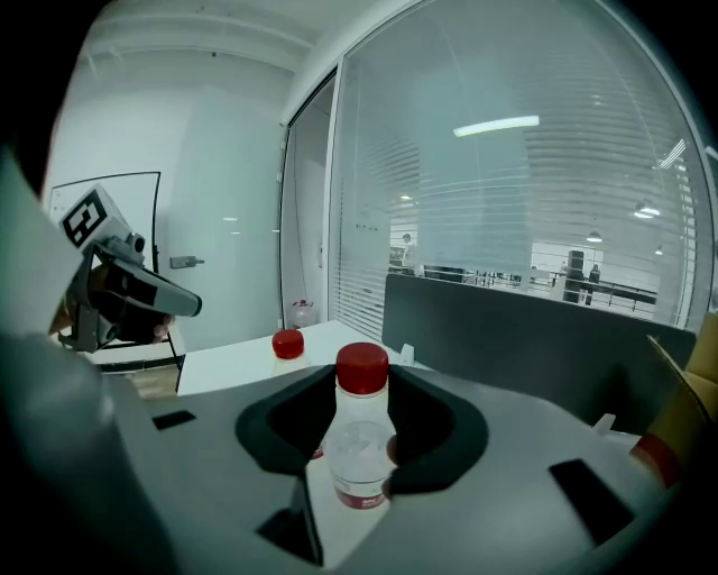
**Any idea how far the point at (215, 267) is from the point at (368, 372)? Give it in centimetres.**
148.5 cm.

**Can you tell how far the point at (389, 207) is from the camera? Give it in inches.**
22.0 in.

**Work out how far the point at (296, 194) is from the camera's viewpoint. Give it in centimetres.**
173.3 cm.

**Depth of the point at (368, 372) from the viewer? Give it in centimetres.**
9.5 cm.

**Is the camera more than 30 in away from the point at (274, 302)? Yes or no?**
Yes.

